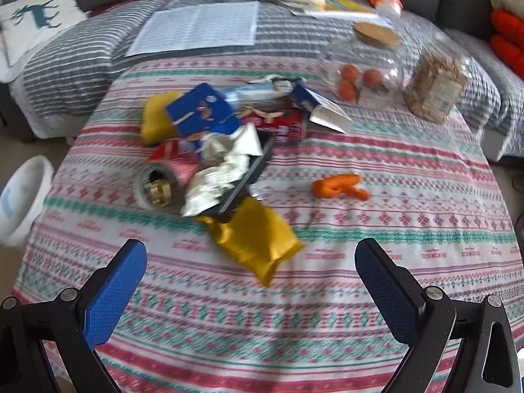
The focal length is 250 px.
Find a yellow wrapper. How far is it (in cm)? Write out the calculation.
Location: (257, 236)
Endpoints: (230, 254), (272, 209)
Apparent size = √((272 - 230)² + (254 - 209)²) = 62 px
Actual size ≈ 6.1 cm
Depth = focal length × actual size / apparent size = 250 × 6.1 / 62 = 24.6 cm
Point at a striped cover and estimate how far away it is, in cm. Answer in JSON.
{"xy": [201, 337], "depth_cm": 19.2}
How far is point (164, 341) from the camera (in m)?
0.187
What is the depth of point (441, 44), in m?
0.287
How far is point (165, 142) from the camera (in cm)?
26.4
